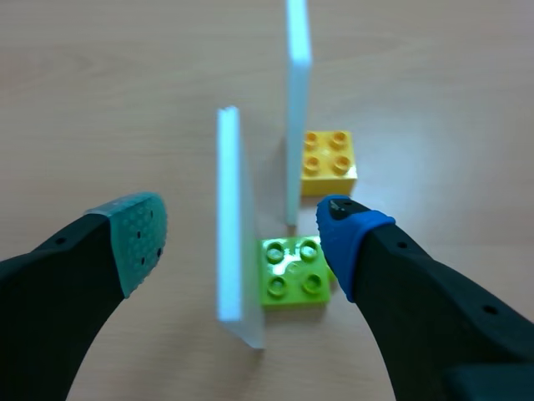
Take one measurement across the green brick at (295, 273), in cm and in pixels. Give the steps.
Actual span ≈ 3.2 cm
Opposite edges: (293, 237), (298, 304)
Span in the image = √((298 - 293)² + (304 - 237)²) = 67 px
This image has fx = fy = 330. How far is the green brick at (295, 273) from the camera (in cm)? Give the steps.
Distance from the camera = focal length × actual span / span in the image = 330 × 3.2 / 67 = 15.8 cm
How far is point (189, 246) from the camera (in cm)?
19.1
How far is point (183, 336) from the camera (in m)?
0.169
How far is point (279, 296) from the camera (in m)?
0.157
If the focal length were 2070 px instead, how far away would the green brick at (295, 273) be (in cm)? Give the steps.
Distance from the camera = focal length × actual span / span in the image = 2070 × 3.2 / 67 = 98.9 cm
